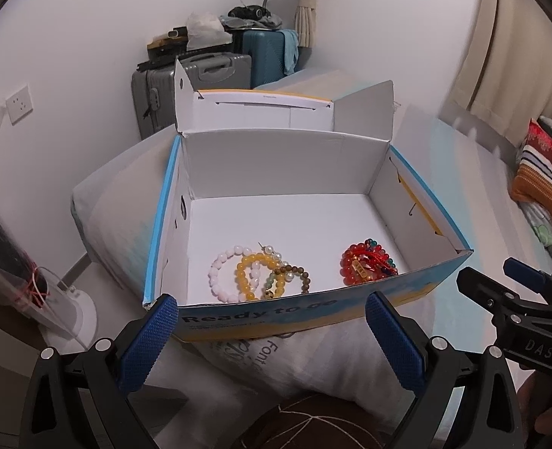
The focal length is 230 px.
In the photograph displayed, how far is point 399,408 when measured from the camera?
0.198m

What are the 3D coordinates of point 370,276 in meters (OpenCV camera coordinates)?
(0.129, 0.070, 0.295)

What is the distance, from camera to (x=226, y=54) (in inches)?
30.11

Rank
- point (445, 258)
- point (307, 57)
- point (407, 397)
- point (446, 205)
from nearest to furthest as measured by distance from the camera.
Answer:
1. point (407, 397)
2. point (445, 258)
3. point (446, 205)
4. point (307, 57)

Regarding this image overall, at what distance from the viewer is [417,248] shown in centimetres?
30.9

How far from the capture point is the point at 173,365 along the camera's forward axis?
658 mm

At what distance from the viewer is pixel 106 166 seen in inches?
17.26

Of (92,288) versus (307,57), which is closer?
(92,288)

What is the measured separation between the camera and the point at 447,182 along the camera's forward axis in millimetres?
568

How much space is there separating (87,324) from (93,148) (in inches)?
26.51

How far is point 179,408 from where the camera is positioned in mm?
545

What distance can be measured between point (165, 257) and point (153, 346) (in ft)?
0.407

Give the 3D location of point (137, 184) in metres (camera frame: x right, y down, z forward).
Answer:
(-0.256, -0.076, 0.376)

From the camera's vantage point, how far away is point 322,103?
531 mm

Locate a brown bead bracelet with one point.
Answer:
(305, 279)

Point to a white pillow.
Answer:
(292, 363)

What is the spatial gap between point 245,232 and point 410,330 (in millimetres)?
280

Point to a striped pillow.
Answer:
(542, 181)

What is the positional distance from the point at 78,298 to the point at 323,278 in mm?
975

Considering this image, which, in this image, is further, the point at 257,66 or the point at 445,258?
the point at 257,66
